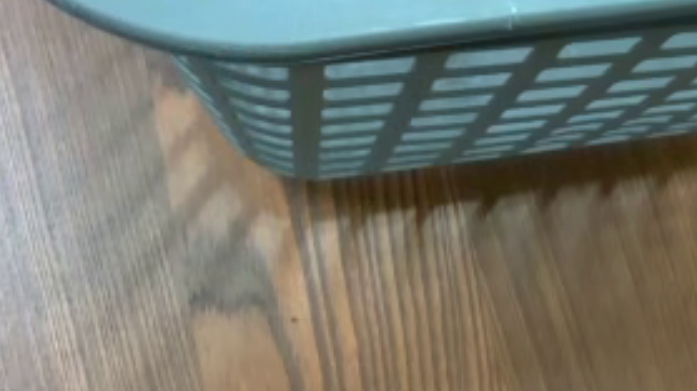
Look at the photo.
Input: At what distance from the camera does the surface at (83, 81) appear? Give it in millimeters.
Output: 462
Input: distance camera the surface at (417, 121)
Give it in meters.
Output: 0.317
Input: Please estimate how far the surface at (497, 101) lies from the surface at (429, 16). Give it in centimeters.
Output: 13.1
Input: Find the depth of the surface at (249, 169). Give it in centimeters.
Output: 45.4
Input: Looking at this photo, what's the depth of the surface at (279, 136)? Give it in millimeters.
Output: 328
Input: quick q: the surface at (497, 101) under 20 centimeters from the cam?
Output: no
